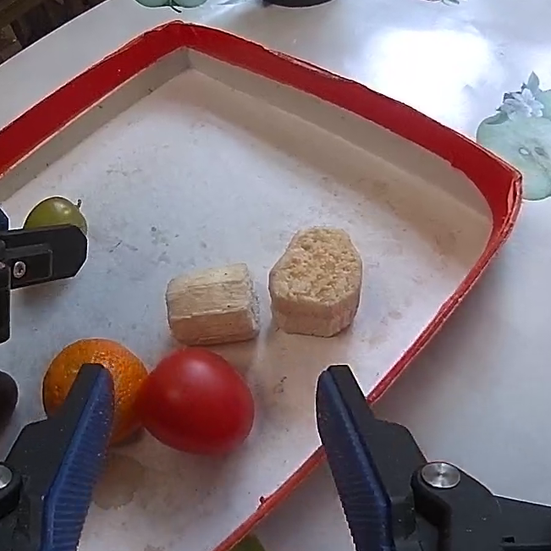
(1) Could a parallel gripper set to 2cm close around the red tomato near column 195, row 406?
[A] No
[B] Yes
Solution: A
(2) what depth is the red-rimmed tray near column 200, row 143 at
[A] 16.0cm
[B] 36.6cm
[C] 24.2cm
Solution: C
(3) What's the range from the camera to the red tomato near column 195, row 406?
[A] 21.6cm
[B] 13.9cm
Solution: B
